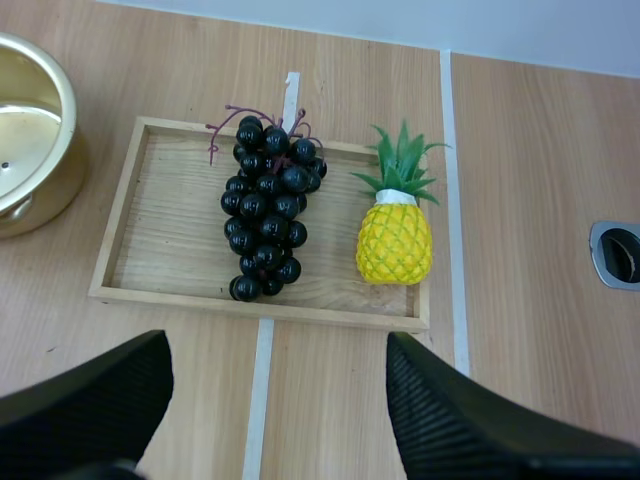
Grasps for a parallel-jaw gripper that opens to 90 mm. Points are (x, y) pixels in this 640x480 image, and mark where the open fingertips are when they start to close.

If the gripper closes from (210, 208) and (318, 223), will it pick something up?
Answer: Yes

